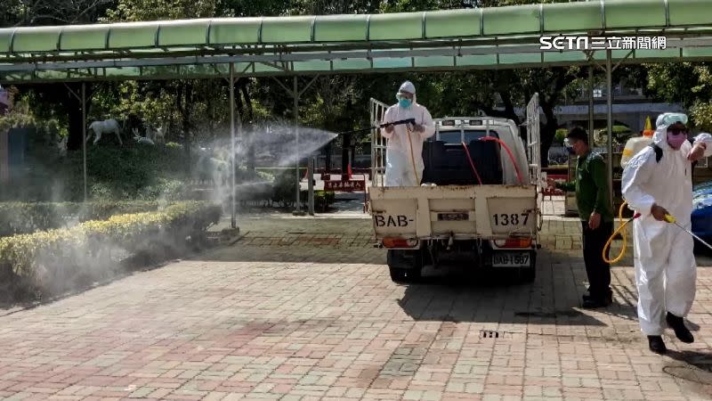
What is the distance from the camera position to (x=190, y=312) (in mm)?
8898

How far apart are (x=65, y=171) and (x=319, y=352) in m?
17.9

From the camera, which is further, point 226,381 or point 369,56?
point 369,56

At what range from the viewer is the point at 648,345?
7031 millimetres

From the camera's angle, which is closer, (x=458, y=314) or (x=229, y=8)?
(x=458, y=314)

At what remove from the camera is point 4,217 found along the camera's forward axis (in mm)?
15227

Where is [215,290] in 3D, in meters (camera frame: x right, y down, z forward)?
(-1.80, 1.16, 10.29)

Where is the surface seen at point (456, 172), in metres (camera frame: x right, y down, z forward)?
(1.36, -0.38, 10.84)

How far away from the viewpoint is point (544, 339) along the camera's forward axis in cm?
738

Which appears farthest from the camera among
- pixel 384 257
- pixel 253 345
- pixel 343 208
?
pixel 343 208

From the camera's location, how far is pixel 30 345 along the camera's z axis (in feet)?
24.4

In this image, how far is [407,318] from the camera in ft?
27.8

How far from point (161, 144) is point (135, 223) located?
13626mm

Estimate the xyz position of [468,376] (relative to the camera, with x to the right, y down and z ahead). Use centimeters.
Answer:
(86, 135, 614)

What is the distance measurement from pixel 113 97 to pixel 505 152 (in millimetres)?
22420

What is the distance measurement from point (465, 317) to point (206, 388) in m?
3.45

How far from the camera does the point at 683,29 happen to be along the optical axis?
1339cm

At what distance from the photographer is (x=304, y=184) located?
26.2 metres

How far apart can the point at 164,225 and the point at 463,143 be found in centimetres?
530

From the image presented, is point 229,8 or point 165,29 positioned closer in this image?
point 165,29

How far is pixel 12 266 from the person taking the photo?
9445 mm

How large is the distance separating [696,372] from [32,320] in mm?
6569

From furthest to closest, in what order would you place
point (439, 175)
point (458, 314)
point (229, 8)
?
point (229, 8) → point (439, 175) → point (458, 314)
